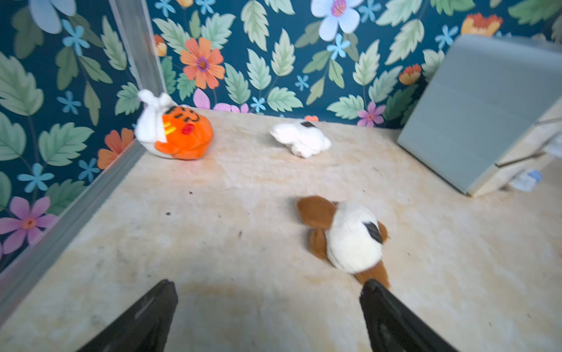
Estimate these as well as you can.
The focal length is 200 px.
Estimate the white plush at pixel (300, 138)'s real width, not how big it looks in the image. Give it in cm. 5.2 cm
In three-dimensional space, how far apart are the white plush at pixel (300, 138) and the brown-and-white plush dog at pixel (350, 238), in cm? approx 16.3 cm
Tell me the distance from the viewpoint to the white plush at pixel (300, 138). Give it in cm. Around 29.9 cm.
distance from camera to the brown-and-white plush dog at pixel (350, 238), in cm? 17.9 cm.
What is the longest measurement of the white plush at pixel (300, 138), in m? Roughly 0.074 m at its longest.
